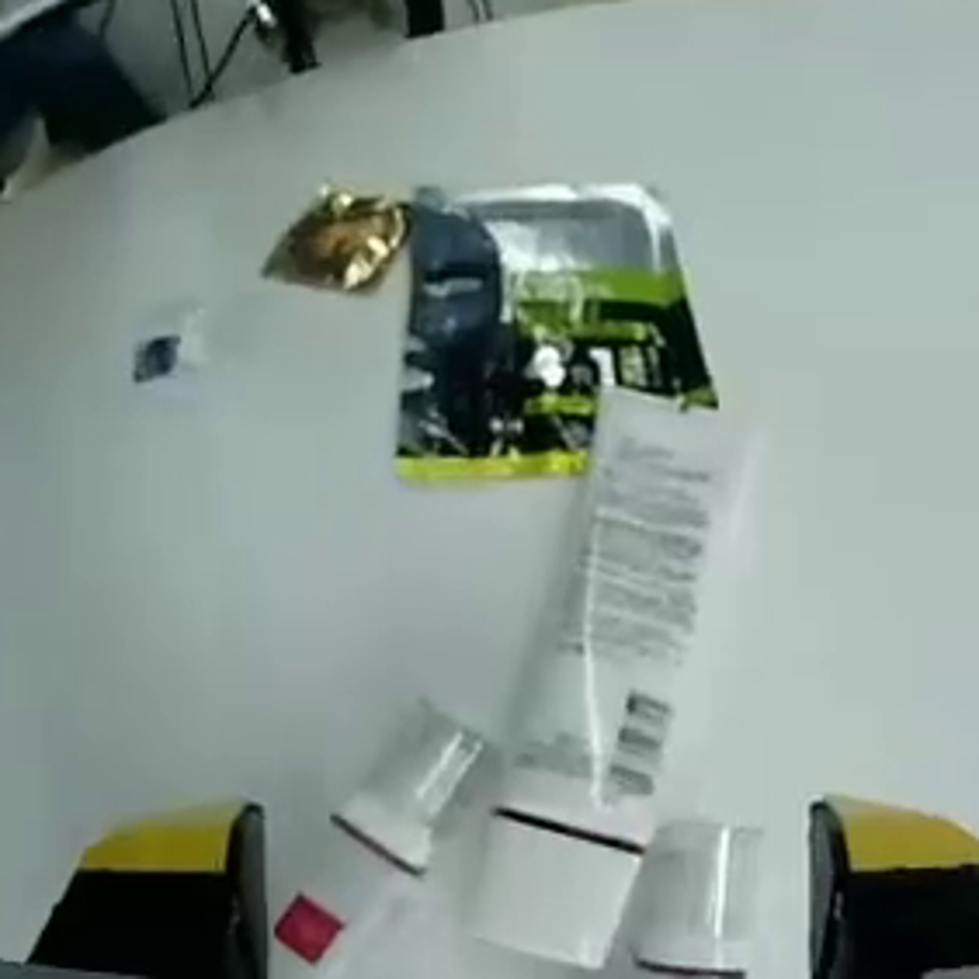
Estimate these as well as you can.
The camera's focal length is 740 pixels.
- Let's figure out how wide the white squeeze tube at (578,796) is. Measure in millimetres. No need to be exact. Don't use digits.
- forty-one millimetres
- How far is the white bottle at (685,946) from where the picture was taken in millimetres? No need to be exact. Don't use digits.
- one hundred fifty-five millimetres
